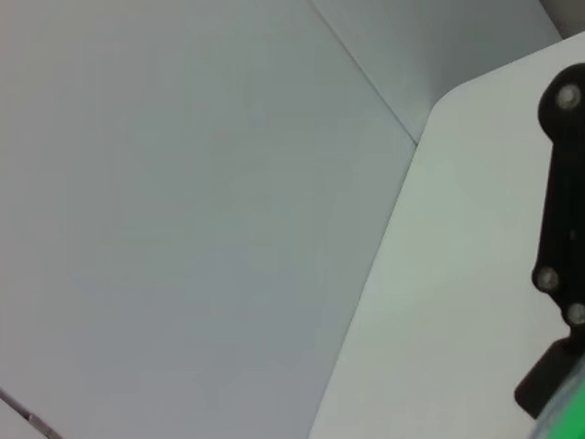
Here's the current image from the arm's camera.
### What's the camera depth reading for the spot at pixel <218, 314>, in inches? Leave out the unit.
18.8

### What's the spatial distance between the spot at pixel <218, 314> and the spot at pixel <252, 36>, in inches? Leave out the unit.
6.9

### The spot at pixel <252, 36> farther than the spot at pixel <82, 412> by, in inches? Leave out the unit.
4.3

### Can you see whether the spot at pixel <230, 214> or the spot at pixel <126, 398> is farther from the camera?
spot at pixel <230, 214>

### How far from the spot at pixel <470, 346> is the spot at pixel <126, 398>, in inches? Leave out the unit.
7.0

